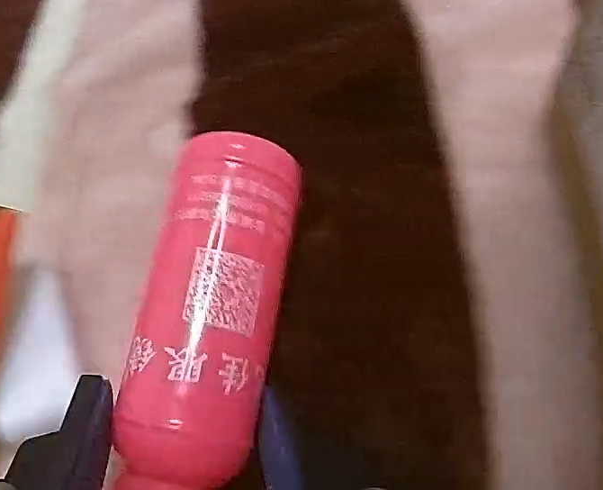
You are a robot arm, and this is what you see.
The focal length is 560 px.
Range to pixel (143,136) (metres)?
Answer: Around 0.169 metres.
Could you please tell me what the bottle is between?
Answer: The two gripper jaws
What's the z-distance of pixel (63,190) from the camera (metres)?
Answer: Around 0.166 metres.
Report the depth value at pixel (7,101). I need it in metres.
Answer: Around 0.189 metres.
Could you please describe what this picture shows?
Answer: A pink bottle with a white QR code and Chinese characters is between dark gripper jaws, in front of a blurry background of broad light pink and dark brown stripes.
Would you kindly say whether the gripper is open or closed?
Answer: Open
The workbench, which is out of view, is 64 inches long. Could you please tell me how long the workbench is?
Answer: 64 inches
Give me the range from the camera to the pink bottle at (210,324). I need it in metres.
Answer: Around 0.110 metres.
